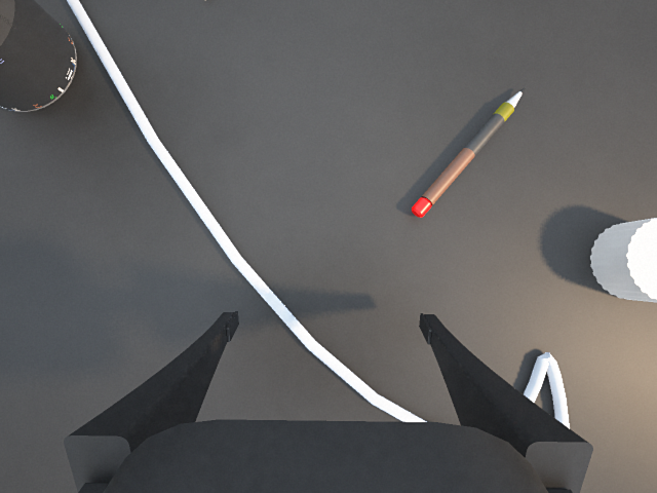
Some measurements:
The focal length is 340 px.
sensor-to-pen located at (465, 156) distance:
6.7 inches
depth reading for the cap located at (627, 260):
6.0 inches
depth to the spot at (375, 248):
6.8 inches
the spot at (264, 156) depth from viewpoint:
6.9 inches
